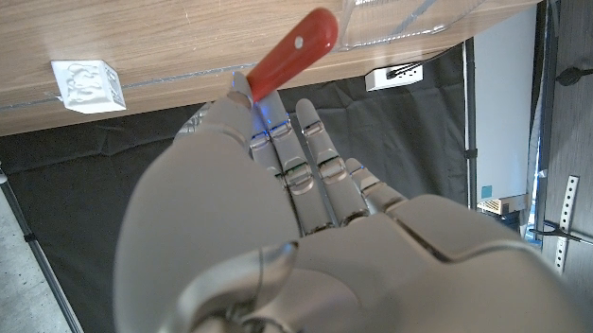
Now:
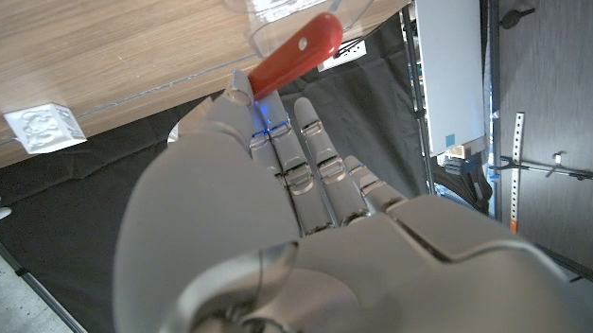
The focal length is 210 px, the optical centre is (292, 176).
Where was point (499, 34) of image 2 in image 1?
[555, 90]
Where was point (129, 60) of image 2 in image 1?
[194, 20]
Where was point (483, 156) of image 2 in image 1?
[522, 216]
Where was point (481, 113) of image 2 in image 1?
[525, 170]
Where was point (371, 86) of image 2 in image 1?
[420, 115]
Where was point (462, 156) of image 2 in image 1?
[499, 212]
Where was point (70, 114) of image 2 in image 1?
[116, 79]
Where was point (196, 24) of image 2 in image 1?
out of view
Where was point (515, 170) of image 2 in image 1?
[562, 239]
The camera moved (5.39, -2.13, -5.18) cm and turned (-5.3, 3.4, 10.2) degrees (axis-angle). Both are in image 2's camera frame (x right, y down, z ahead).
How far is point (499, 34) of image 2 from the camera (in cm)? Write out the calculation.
Same point in image 1: (555, 90)
Lens distortion: small, but non-square pixels can throw off triangulation
Depth ≈ 127.3 cm
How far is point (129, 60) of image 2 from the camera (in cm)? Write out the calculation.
Same point in image 1: (194, 20)
Lens distortion: small, but non-square pixels can throw off triangulation
Depth ≈ 25.8 cm
